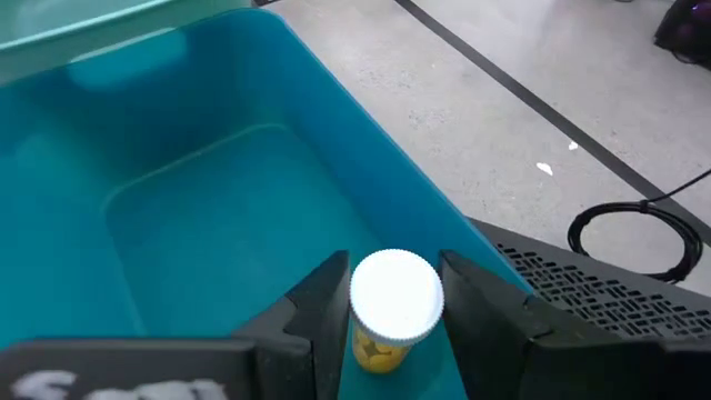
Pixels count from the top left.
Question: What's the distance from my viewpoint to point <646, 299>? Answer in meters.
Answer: The estimated depth of point <646, 299> from the camera is 0.446m.

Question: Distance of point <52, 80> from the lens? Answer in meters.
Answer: Seen from the camera, point <52, 80> lies at a depth of 0.139m.

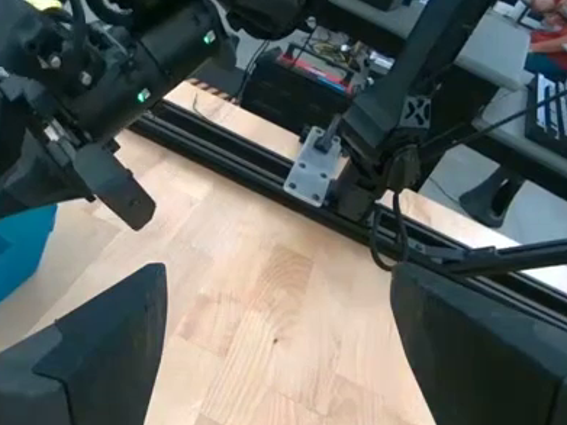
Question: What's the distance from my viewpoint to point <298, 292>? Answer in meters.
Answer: The estimated depth of point <298, 292> from the camera is 0.474m.

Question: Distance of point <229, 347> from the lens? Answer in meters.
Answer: Seen from the camera, point <229, 347> lies at a depth of 0.394m.

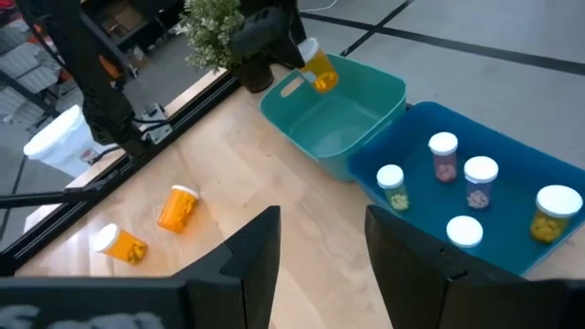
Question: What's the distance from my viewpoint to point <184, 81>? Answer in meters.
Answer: The estimated depth of point <184, 81> from the camera is 3.004m.

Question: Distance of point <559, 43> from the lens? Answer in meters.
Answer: Seen from the camera, point <559, 43> lies at a depth of 1.407m.

